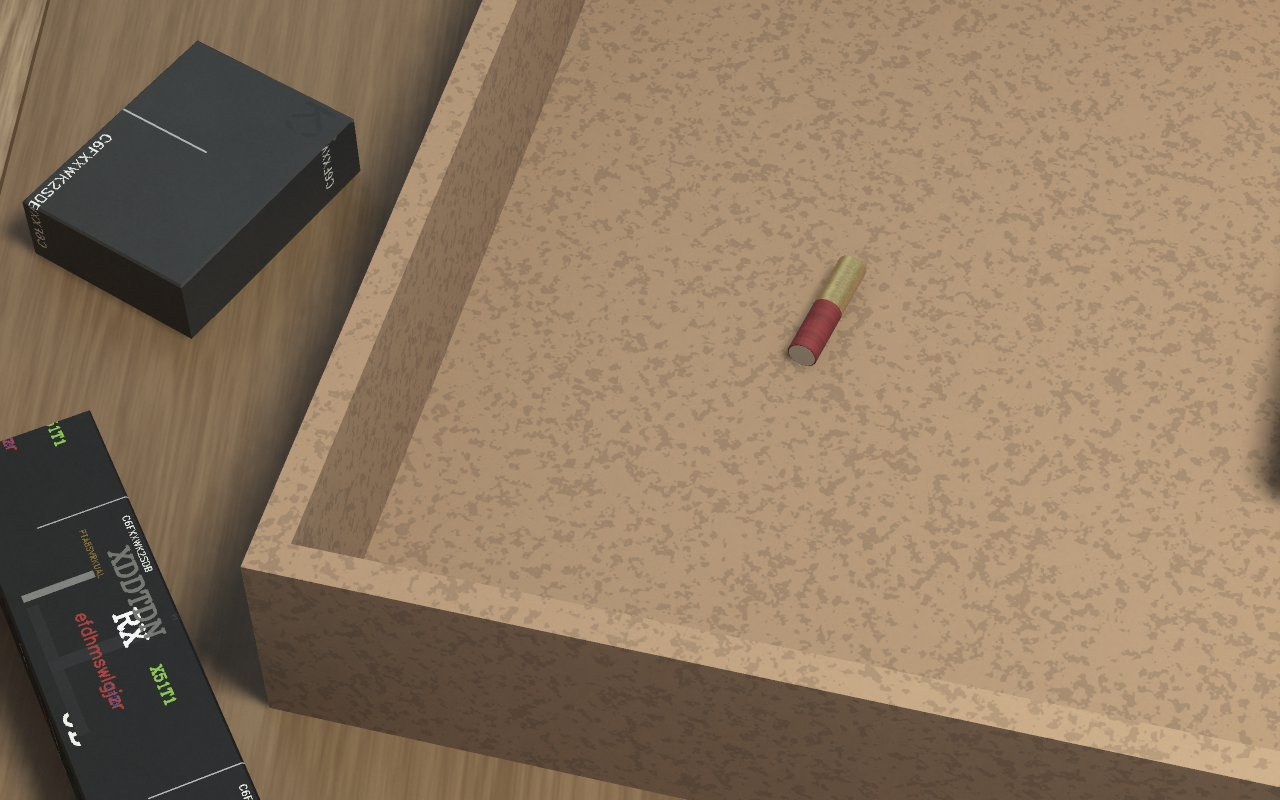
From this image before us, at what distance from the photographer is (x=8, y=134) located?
206.3 cm

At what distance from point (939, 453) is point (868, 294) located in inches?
2.84

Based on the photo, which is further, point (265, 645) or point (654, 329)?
point (654, 329)

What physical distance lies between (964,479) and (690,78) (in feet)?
0.672

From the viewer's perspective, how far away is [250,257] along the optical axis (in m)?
1.057

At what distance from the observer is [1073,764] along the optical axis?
2.825ft

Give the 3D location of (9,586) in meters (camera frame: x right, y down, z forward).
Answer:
(-0.193, 0.057, 0.938)

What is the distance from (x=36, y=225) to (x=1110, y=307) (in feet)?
1.214

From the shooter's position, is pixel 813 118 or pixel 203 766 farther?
pixel 813 118

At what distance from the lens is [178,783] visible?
89.3cm

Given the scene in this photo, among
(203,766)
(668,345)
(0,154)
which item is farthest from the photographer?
(0,154)

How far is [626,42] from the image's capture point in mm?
1131

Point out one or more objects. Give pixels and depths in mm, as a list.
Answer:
- battery (827, 310): 1035 mm

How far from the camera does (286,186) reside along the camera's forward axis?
1057 millimetres

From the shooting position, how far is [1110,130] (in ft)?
3.605

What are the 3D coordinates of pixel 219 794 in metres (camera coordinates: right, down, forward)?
(-0.122, 0.114, 0.890)

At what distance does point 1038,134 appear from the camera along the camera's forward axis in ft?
3.603

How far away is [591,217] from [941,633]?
0.690 ft
